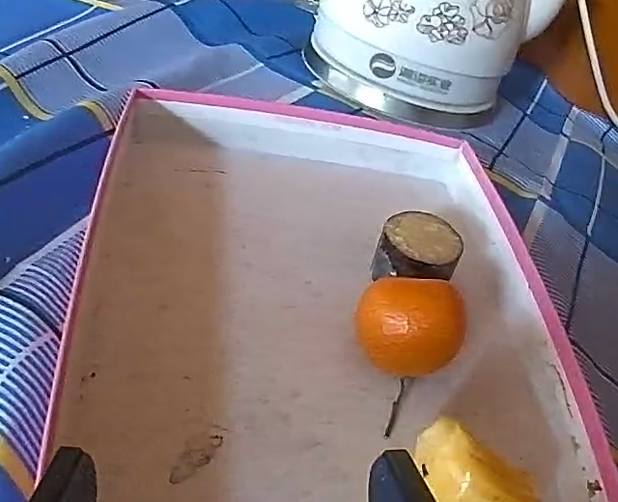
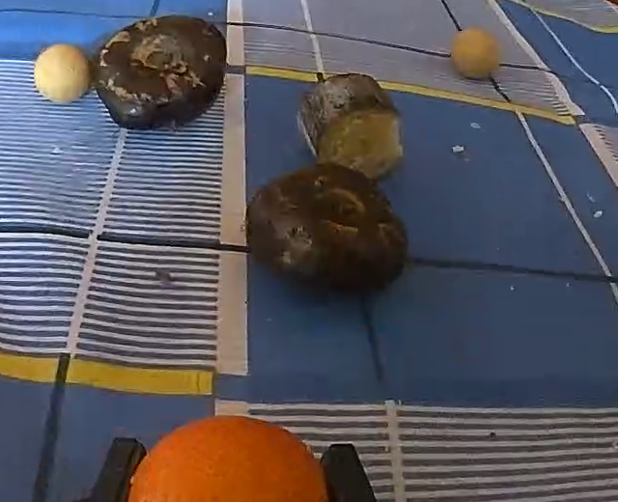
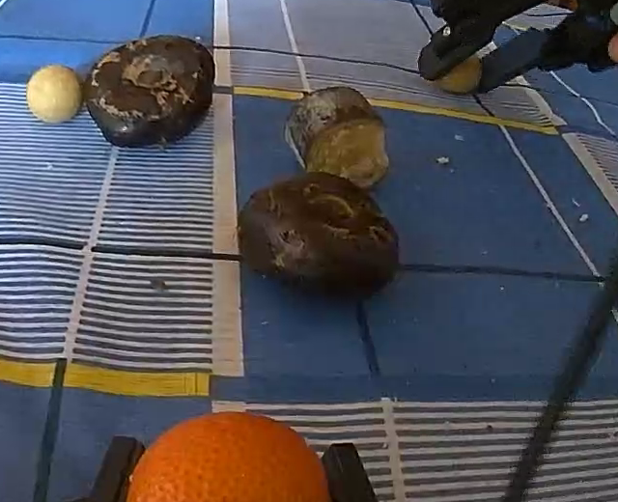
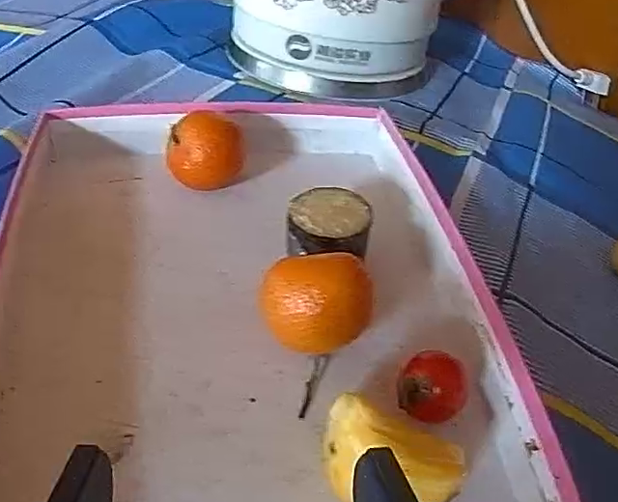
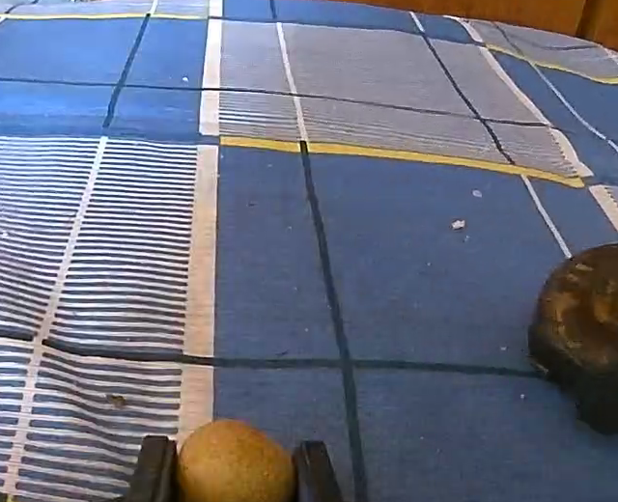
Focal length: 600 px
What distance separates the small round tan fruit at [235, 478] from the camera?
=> 10.0 cm.
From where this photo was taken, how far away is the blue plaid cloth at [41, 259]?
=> 15.9 cm.
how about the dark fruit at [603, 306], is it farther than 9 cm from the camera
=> Yes.
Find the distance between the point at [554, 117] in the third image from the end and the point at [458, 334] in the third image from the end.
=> 18.3 cm.
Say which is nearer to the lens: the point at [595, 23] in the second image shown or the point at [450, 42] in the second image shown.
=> The point at [450, 42] in the second image shown.
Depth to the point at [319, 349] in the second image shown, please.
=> 14.9 cm.
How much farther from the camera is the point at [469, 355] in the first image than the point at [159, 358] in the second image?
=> 10.5 cm.
